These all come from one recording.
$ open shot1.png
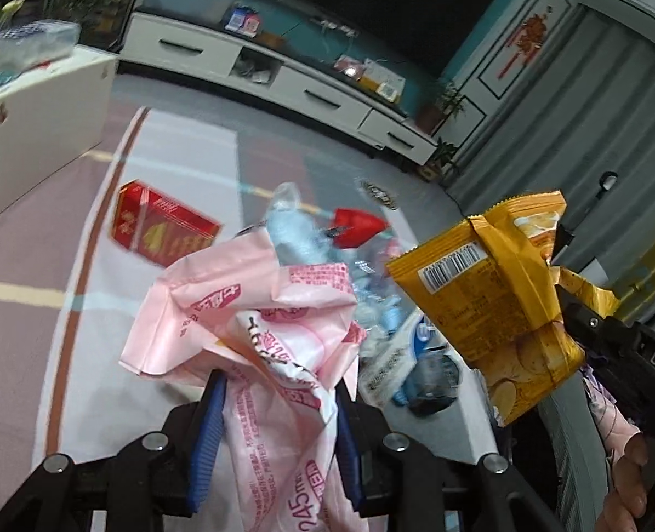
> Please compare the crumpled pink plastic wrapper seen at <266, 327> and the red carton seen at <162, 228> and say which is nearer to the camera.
The crumpled pink plastic wrapper.
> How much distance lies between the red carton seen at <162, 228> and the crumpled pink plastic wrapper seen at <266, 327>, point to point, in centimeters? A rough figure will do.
19 cm.
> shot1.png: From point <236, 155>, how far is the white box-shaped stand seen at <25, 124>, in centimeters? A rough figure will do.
31 cm.
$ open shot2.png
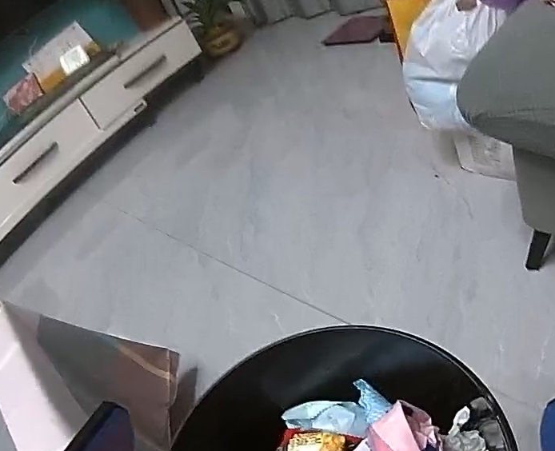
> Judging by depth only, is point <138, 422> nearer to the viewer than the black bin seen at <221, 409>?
Nope.
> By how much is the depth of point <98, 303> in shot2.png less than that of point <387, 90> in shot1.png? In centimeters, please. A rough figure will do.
72 cm.
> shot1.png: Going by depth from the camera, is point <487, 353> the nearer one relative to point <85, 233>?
Yep.
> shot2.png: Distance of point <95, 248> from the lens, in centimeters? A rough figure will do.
154 cm.
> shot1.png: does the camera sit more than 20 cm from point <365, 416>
Nope.
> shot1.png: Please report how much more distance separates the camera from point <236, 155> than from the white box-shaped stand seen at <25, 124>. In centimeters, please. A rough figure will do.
28 cm.
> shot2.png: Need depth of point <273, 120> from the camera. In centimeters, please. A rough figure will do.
163 cm.
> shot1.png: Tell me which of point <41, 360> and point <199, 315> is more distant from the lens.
Point <41, 360>.
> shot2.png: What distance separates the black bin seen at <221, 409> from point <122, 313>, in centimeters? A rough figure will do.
95 cm.
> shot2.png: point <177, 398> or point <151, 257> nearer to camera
Point <177, 398>.
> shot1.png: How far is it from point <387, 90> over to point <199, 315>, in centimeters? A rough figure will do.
230 cm.
